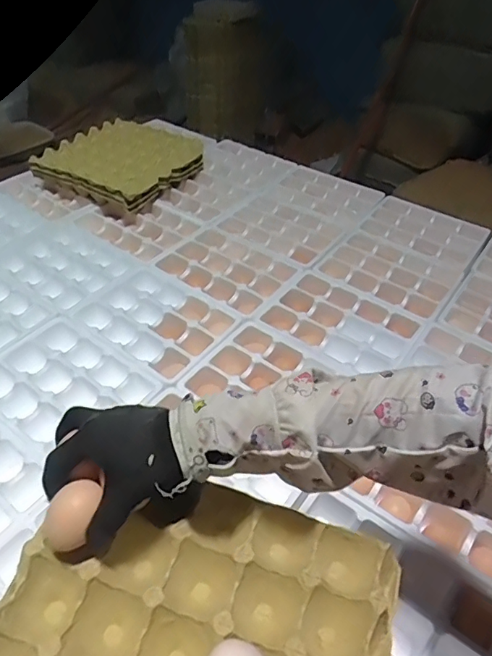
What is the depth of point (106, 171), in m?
1.123
